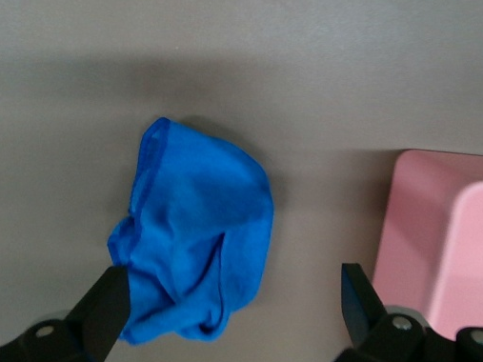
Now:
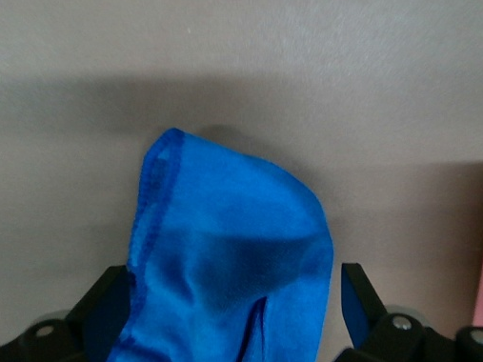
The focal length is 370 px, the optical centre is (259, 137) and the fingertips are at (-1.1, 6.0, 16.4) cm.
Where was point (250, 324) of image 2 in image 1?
[212, 254]
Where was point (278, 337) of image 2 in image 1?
[233, 267]
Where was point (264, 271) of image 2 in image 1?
[221, 216]
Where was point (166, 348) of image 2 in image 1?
[153, 268]
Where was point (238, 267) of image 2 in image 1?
[203, 213]
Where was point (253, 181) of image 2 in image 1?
[217, 156]
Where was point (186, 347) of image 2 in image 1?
[167, 267]
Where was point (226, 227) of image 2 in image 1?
[197, 187]
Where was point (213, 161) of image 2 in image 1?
[190, 141]
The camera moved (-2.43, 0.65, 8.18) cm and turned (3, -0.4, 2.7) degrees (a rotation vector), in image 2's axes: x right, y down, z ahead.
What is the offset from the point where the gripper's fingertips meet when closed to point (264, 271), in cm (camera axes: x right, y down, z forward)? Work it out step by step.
Match in image 1: (221, 216)
Lens distortion: small
Without the rotation = (221, 216) rotated by (-3, 0.4, -2.7) degrees = (227, 238)
Parallax in x = 227 - 264 = -37 px
Pixels from centre = 227 - 259 = -32 px
Depth = (focal length * move right - pixels from centre * move ahead) / parallax = (370 * (-2.43) - (-32) * 8.18) / (-37) = (-899.1 - (-261.76)) / (-37) = -637.34 / (-37) = 17.2 cm
Right of the camera = (x - centre x) * depth / focal length = (264 - 259) * 17.2 / 370 = 0.2 cm
Down from the camera = (y - centre y) * depth / focal length = (271 - 137) * 17.2 / 370 = 6.2 cm
Offset = (right, down, depth) - fingertips = (0.2, 6.2, 17.2) - (-1.1, 6.0, 16.4) = (1.3, 0.2, 0.8) cm
If I closed now, would that point be between the fingertips? maybe
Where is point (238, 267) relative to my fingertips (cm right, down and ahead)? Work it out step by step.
Match in image 1: (203, 213)
Lens distortion: small
Without the rotation = (203, 213) rotated by (-3, 0.4, -2.7) degrees = (209, 236)
Parallax in y = 236 - 267 = -31 px
Pixels from centre = 236 - 137 = 99 px
Depth = (focal length * move down - pixels from centre * move ahead) / parallax = (370 * 0.65 - 99 * 8.18) / (-31) = (240.5 - 809.82) / (-31) = -569.32 / (-31) = 18.4 cm
Right of the camera = (x - centre x) * depth / focal length = (238 - 259) * 18.4 / 370 = -1.0 cm
Down from the camera = (y - centre y) * depth / focal length = (267 - 137) * 18.4 / 370 = 6.5 cm
Offset = (right, down, depth) - fingertips = (-1.0, 6.5, 18.4) - (-1.1, 6.0, 16.4) = (0.1, 0.5, 2.0) cm
If I closed now, would that point be between the fingertips? no
